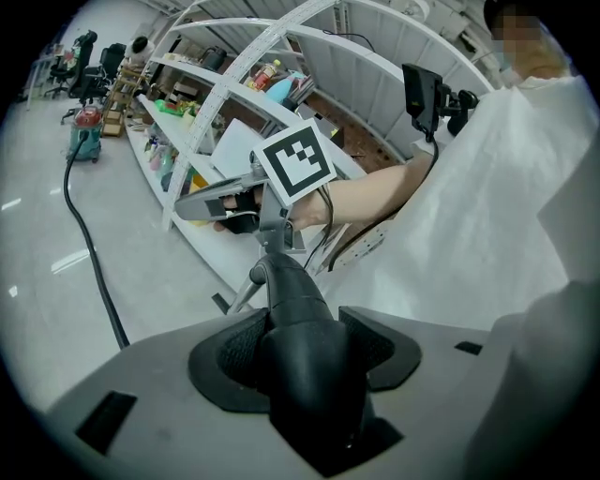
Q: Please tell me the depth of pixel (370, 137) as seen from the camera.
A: 900 millimetres.
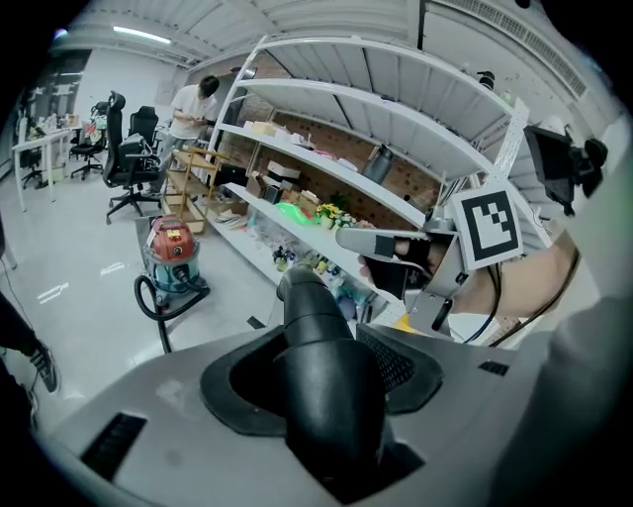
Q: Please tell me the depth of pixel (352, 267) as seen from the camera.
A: 838 millimetres.
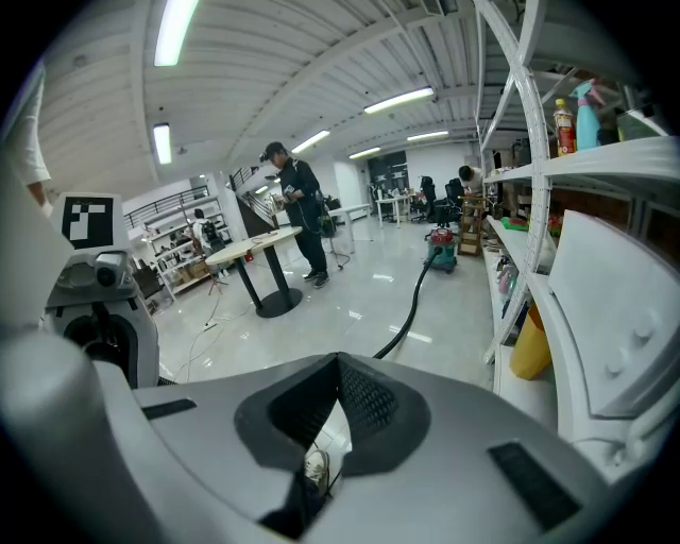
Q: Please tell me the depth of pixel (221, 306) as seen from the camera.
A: 2014 millimetres.
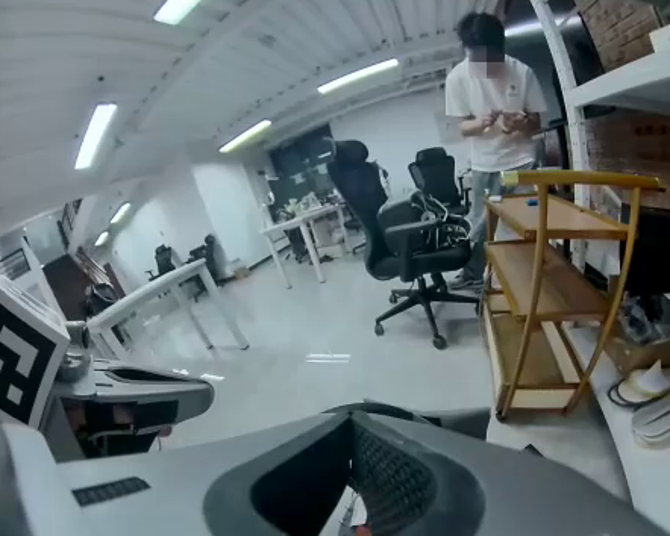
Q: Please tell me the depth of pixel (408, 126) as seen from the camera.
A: 4298 millimetres.
